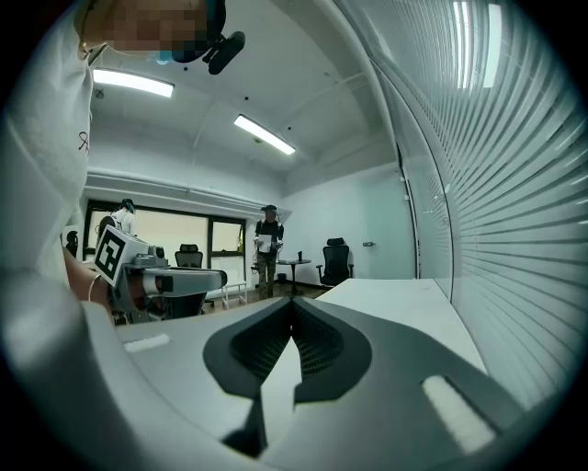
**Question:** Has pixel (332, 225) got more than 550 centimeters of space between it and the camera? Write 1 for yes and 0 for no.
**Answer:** 0

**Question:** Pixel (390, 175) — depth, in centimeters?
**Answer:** 215.5

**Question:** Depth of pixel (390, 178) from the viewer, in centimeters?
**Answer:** 215.5

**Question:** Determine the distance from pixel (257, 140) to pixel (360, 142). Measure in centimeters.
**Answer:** 215.7

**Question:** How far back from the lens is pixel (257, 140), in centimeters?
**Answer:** 226.1

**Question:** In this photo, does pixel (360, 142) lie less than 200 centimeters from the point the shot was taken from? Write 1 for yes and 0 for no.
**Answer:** 0

